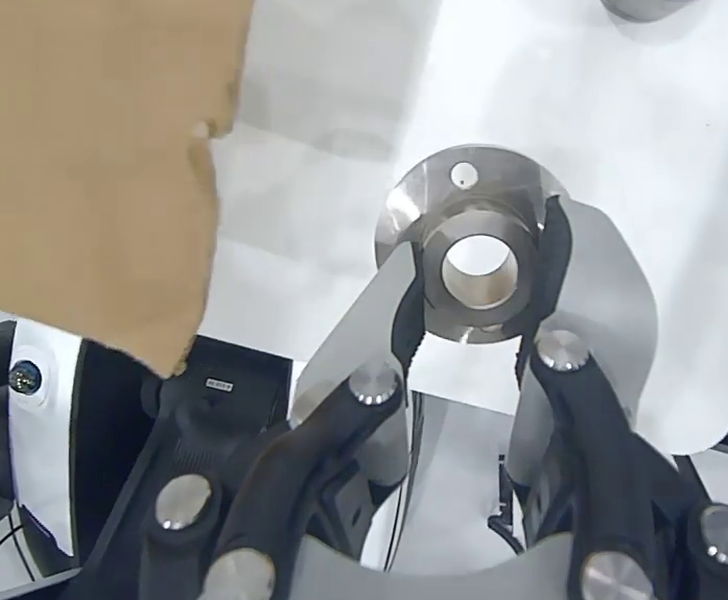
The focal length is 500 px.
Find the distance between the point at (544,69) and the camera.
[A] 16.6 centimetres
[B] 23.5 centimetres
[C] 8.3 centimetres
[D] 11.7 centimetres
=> [B]
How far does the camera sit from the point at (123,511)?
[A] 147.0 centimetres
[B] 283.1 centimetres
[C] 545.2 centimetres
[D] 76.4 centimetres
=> [D]
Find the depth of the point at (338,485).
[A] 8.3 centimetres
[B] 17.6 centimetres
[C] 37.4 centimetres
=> [A]
